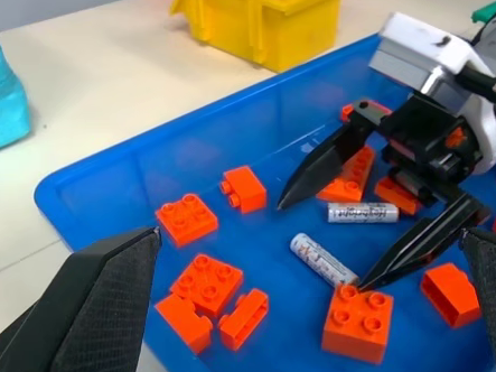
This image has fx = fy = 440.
If the photo is revealed on screen with a downward wipe, which of the orange brick located at (356, 331) or the silver-grey battery located at (305, 247) shows up first?
Answer: the silver-grey battery
Pushing the orange brick located at (356, 331) rightward: does that bring it nearer the image centre?
Answer: no
